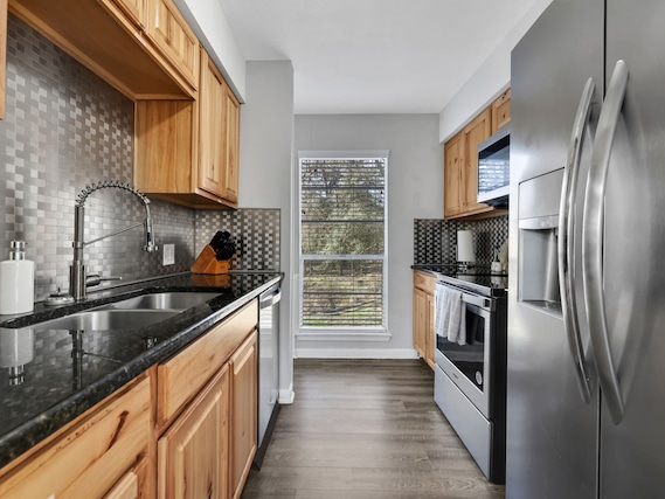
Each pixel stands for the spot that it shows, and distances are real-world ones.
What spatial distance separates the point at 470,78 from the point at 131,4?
8.62 feet

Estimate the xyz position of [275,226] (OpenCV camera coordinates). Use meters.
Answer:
(-0.42, -0.17, 2.84)

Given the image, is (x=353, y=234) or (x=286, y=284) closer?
(x=286, y=284)

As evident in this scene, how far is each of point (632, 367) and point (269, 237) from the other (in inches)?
91.9

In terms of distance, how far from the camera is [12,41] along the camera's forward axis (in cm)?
121

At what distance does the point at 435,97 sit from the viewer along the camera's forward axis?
3553 mm

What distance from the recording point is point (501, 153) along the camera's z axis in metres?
2.44

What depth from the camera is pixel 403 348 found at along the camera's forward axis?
3.92 m

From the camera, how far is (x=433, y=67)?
2.96 metres

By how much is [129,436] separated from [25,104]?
4.00 ft

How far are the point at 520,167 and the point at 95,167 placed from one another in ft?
5.69

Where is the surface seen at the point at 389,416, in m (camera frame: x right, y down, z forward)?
(0.37, 1.09, 2.52)

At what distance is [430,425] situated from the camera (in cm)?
240

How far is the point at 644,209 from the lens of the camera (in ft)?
2.57

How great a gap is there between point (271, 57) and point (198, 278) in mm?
1696

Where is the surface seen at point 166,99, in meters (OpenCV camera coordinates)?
(-0.88, -0.80, 2.03)

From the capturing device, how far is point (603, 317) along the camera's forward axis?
2.70 ft

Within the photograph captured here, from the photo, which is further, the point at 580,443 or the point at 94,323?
the point at 94,323

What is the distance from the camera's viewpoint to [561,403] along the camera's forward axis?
3.54 ft

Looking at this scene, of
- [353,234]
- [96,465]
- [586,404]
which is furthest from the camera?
[353,234]

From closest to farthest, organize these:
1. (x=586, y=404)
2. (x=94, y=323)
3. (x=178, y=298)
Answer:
(x=586, y=404)
(x=94, y=323)
(x=178, y=298)

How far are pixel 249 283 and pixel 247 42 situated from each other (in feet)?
5.53

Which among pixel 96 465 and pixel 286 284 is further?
pixel 286 284
